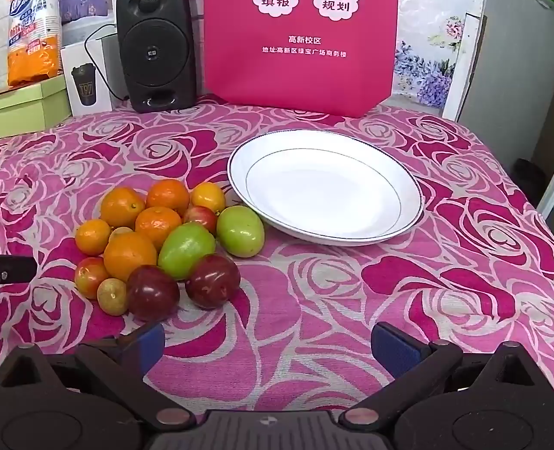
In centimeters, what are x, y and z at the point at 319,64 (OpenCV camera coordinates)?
(6.5, -24.5, 44.4)

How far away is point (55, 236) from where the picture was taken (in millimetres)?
259

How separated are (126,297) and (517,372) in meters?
0.21

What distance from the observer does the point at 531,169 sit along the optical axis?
60.89 inches

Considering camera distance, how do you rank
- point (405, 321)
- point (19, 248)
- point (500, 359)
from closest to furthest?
point (500, 359), point (405, 321), point (19, 248)

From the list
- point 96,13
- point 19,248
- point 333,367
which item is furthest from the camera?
point 96,13

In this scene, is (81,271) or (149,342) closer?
(149,342)

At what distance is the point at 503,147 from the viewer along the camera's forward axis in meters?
1.59

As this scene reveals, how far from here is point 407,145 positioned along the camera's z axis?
436mm

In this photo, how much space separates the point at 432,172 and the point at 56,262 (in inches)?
17.33

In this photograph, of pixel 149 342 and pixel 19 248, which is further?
pixel 19 248

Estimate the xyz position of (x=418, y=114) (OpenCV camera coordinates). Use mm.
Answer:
(269, -214, 549)

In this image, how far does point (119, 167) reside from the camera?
35.9 centimetres

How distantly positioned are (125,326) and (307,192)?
218mm

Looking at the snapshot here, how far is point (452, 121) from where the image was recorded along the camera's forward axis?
0.57m

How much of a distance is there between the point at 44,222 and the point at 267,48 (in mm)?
384

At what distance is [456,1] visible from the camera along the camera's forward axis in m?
0.44

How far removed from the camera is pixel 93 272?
8.14 inches

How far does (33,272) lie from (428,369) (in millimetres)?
227

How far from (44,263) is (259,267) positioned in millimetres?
194

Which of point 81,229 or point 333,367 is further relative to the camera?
point 81,229

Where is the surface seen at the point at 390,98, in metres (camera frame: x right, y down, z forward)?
(0.229, -0.257, 0.590)

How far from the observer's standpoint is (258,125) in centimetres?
44.4
